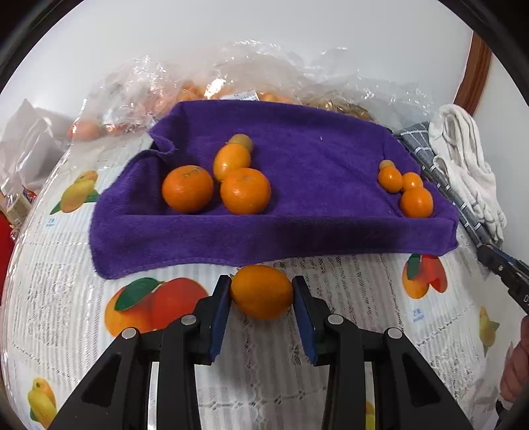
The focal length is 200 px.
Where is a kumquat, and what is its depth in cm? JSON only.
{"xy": [261, 291], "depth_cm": 10.6}
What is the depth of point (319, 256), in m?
0.15
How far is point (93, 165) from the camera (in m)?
0.19
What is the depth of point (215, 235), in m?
0.12
